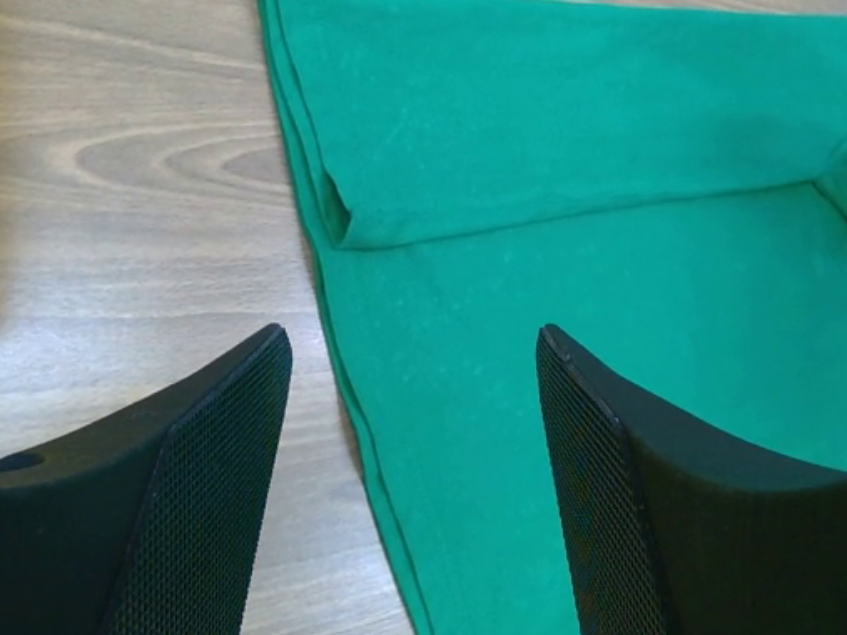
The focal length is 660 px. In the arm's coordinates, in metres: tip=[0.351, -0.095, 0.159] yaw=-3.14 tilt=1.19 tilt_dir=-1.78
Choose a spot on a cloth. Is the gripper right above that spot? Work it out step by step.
Cloth: at (675, 184)
Spot straight below the gripper: (265, 374)
Gap right in the picture ~ 0.246 m
Gap up in the picture ~ 0.125 m
Picture right, in the arm's axes = (cos(yaw), sin(yaw)) = (cos(-3.14), sin(-3.14)) = (-1.000, -0.002)
Picture up, in the arm's axes = (-sin(yaw), cos(yaw)) = (0.002, -1.000)
Move = gap right * picture right + gap up * picture up = 0.246 * (-1.000, -0.002) + 0.125 * (0.002, -1.000) = (-0.246, -0.125) m
New position = tip + move = (0.351, -0.095) + (-0.246, -0.125) = (0.105, -0.220) m
Distance to move = sqrt((-0.246)**2 + (-0.125)**2) = 0.276 m
Lined up (within 0.02 m)? 0.276 >= 0.02, so no
